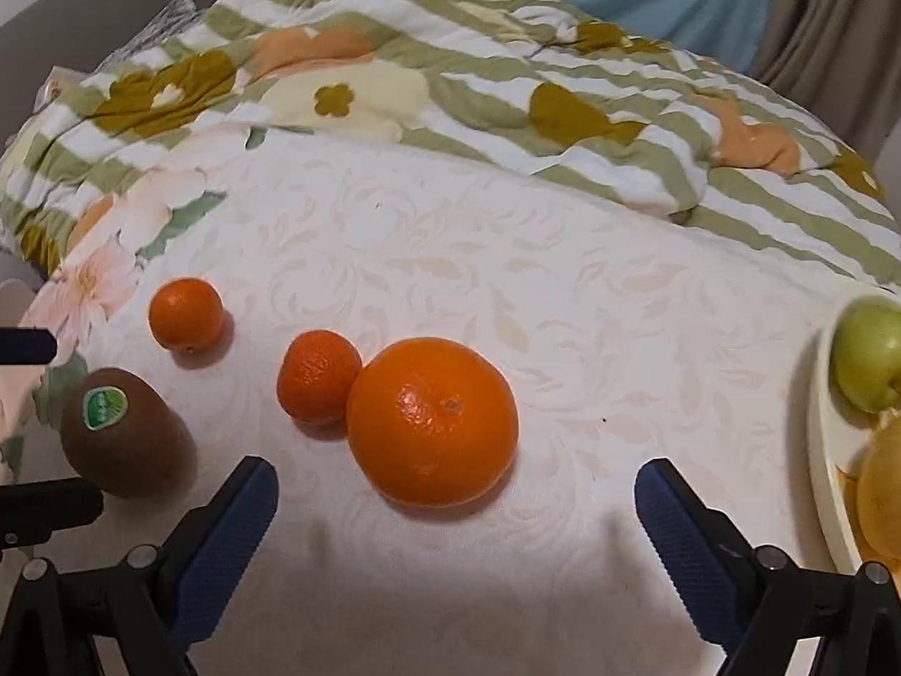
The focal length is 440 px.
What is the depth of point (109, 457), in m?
0.125
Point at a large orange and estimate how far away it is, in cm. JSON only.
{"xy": [430, 415], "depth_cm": 12.9}
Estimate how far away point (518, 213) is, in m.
0.232
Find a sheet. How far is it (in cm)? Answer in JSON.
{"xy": [518, 82], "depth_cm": 58.4}
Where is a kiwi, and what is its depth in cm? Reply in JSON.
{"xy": [124, 441], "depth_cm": 12.9}
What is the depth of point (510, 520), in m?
0.151
